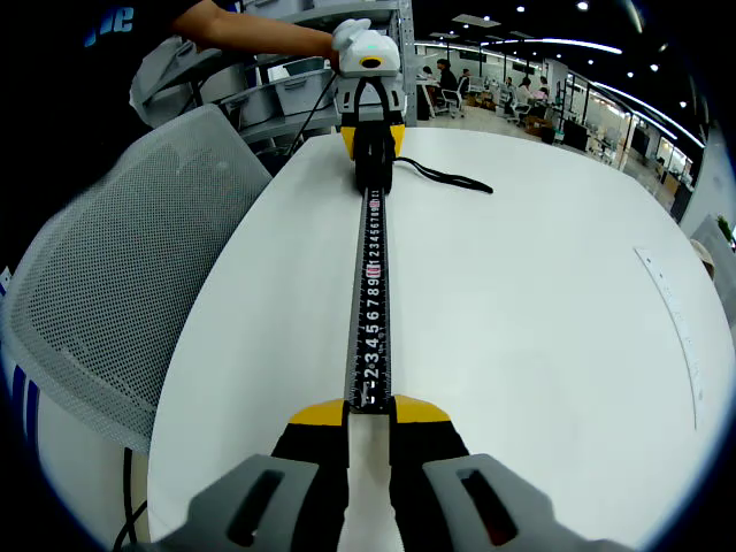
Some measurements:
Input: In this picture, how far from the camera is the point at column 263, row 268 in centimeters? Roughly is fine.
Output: 22 cm
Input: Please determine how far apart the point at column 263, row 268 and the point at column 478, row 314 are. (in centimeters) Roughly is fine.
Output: 20 cm
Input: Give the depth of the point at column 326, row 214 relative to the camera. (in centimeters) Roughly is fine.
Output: 27 cm
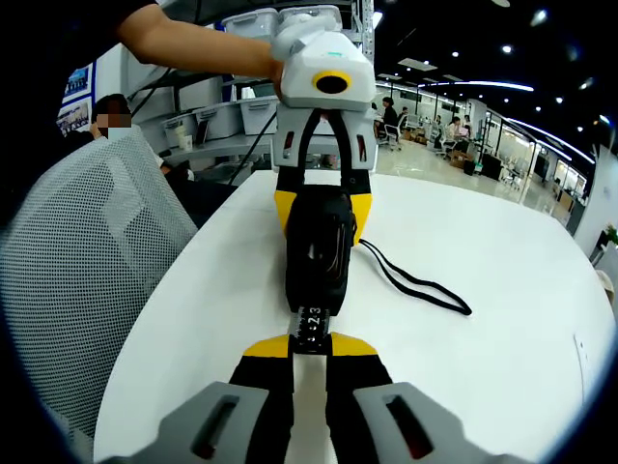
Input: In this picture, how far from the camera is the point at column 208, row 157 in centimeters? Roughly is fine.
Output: 92 cm
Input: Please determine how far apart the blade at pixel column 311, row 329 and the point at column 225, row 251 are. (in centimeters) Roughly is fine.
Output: 15 cm
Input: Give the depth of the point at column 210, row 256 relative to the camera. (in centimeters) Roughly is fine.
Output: 22 cm
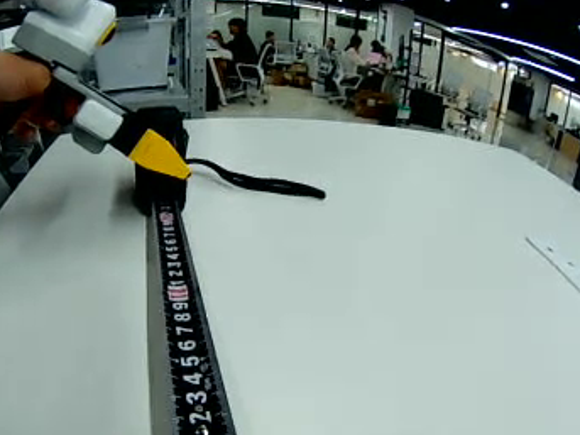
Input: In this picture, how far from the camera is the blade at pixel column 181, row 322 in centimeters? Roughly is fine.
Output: 16 cm
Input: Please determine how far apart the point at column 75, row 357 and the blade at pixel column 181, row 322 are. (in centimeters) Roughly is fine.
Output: 7 cm
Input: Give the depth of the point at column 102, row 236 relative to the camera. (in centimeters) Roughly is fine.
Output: 26 cm
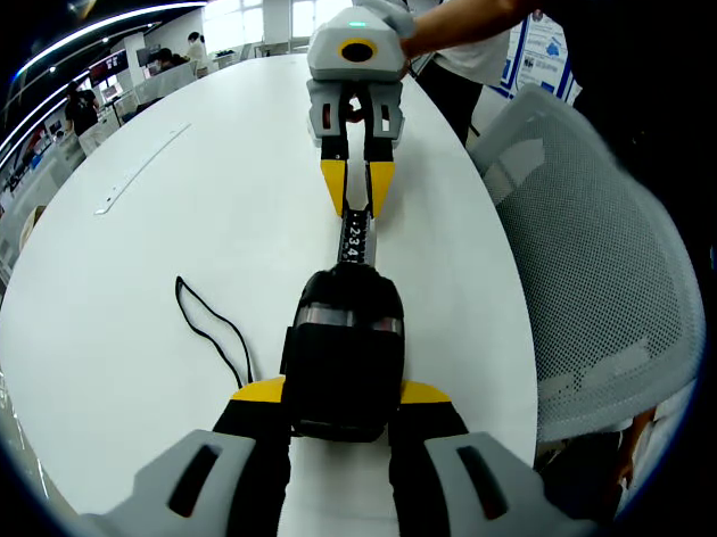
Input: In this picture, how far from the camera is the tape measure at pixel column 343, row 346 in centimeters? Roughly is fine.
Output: 8 cm
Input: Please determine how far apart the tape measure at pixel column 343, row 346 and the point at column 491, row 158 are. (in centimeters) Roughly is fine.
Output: 43 cm
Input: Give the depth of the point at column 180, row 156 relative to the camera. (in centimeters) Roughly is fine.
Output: 29 cm
